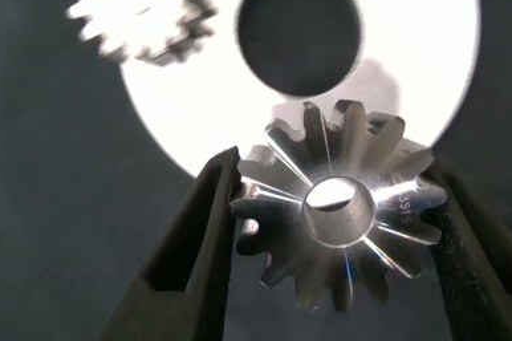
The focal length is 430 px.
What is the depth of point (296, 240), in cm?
10.0
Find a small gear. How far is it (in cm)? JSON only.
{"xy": [143, 5], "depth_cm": 15.1}
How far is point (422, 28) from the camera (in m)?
0.170
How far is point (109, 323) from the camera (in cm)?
7.1
